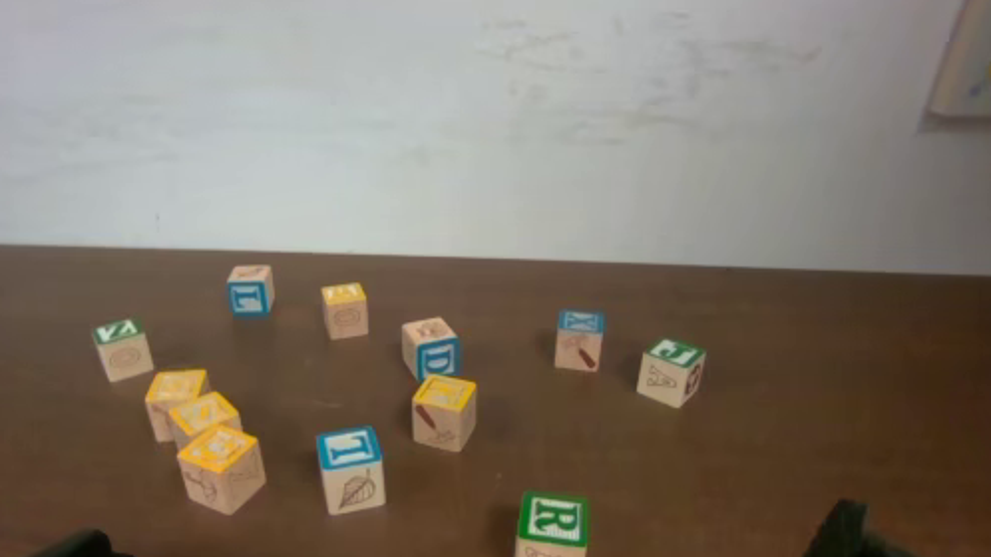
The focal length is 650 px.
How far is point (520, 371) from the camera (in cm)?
45.5
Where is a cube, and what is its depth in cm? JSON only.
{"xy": [552, 542], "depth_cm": 27.9}
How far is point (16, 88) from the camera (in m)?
0.591
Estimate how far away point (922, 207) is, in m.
0.566
